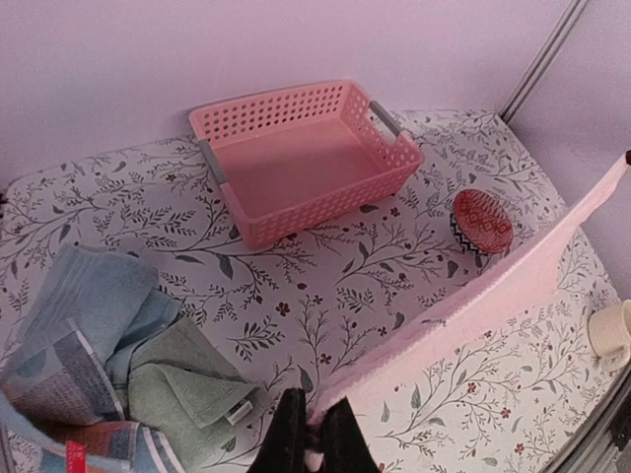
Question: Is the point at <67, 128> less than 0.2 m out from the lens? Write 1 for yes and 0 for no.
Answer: 0

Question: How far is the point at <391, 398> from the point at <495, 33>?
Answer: approx. 0.698 m

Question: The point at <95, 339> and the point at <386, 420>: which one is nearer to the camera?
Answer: the point at <95, 339>

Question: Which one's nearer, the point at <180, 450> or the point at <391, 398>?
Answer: the point at <180, 450>

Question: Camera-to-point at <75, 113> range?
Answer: approx. 0.386 m

